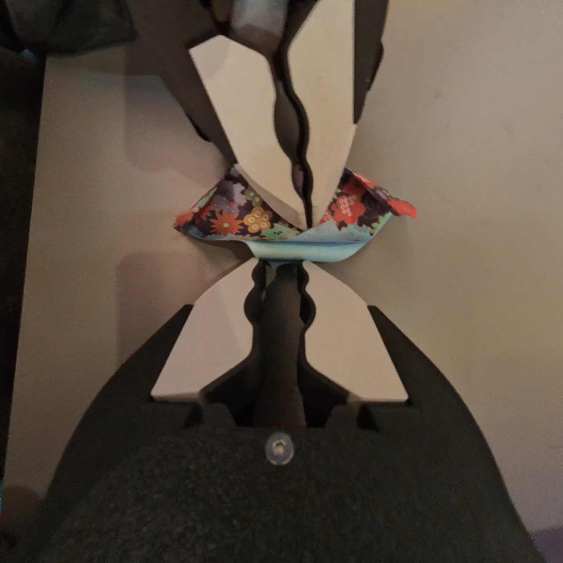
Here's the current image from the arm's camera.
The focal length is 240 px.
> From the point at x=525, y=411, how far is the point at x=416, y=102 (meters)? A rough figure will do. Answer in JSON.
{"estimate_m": 0.21}
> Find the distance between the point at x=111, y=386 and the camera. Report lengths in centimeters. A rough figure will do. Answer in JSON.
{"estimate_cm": 6}
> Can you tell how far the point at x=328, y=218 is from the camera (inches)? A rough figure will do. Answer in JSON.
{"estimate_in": 6}
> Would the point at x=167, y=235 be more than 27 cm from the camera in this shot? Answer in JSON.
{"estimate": false}
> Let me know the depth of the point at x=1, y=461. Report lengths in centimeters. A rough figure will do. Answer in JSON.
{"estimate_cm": 13}
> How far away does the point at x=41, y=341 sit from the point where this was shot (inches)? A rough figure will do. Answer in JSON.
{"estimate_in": 5}
